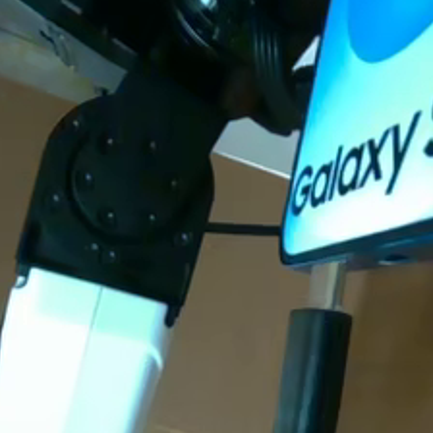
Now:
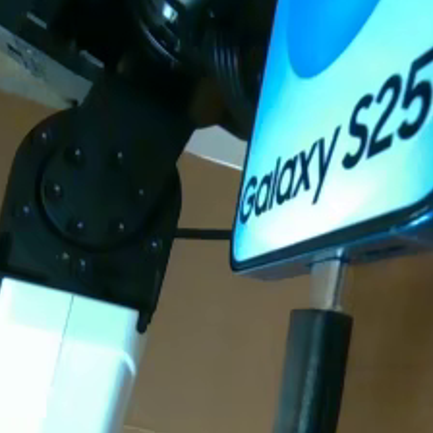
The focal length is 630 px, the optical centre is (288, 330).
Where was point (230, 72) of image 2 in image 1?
[270, 61]
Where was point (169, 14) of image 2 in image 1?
[207, 0]
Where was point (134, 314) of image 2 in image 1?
[162, 307]
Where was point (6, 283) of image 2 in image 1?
[34, 273]
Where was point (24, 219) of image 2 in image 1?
[53, 208]
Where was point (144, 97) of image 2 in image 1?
[178, 88]
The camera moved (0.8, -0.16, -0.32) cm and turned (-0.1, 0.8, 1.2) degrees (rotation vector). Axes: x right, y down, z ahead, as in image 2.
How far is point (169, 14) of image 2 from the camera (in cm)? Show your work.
Match in image 1: (207, 0)
Lens distortion: small
Without the rotation = (207, 0) rotated by (0.1, -0.8, -1.2) degrees = (191, 0)
Disparity in x = 191 - 169 = 22 px
Pixels from centre = 191 - 288 = -97 px
Depth = (focal length * move right - pixels from centre * move ahead) / disparity = (630 * 0.8 - (-97) * (-0.32)) / 22 = (504 - 31.04) / 22 = 472.96 / 22 = 21.5 cm
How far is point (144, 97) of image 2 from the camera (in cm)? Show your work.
Match in image 1: (178, 88)
Lens distortion: small
Without the rotation = (178, 88) rotated by (0.1, -0.8, -1.2) degrees = (164, 89)
Disparity in x = 164 - 144 = 20 px
Pixels from centre = 164 - 288 = -124 px
Depth = (focal length * move right - pixels from centre * move ahead) / disparity = (630 * 0.8 - (-124) * (-0.32)) / 20 = (504 - 39.68) / 20 = 464.32 / 20 = 23.2 cm
